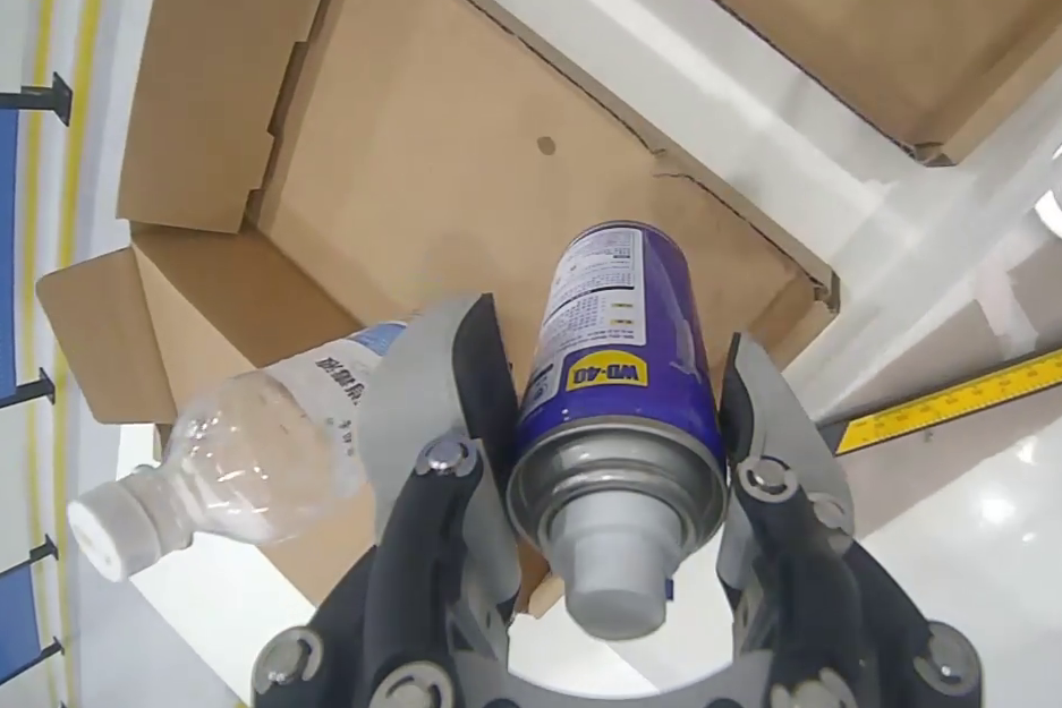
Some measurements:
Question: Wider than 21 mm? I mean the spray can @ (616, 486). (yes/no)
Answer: Yes

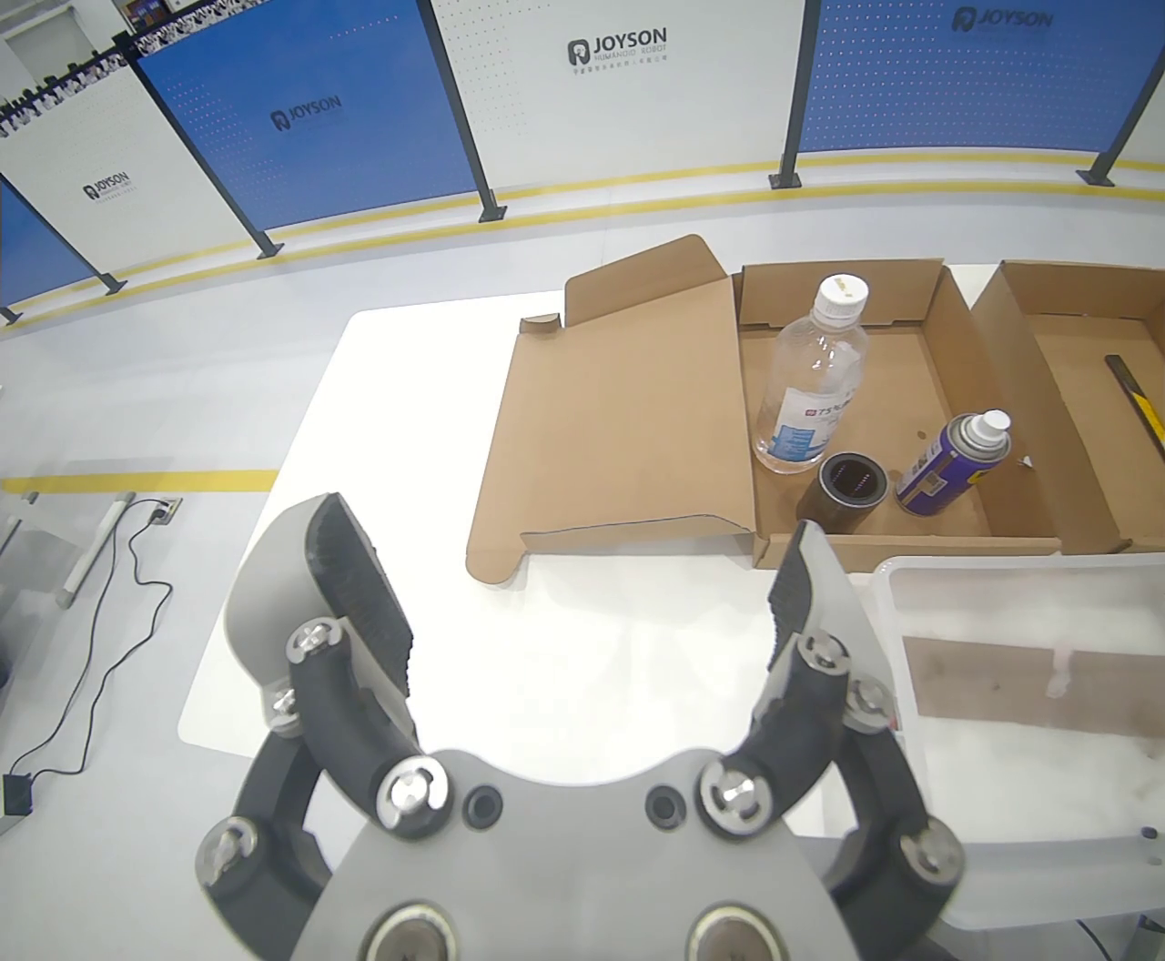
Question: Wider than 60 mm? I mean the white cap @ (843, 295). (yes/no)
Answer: No

